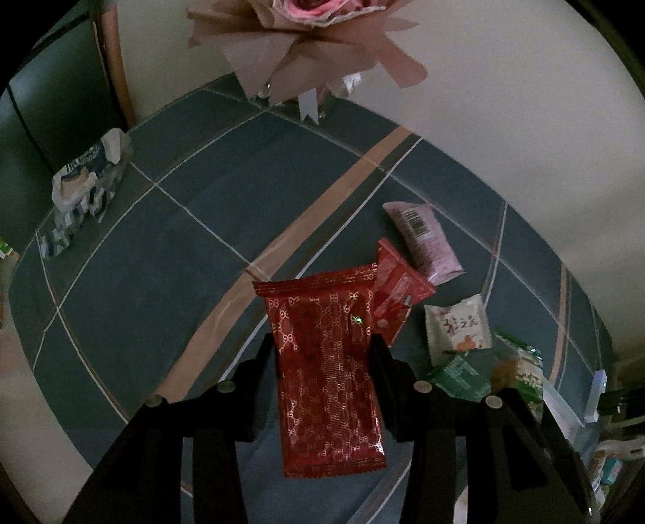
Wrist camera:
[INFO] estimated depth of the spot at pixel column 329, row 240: 0.259 m
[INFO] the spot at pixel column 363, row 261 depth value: 0.255 m
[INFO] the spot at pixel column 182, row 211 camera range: 0.247 m
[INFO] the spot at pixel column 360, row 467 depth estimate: 0.091 m
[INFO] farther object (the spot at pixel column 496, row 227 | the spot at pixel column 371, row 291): the spot at pixel column 496, row 227
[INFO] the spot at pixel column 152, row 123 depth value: 0.306 m
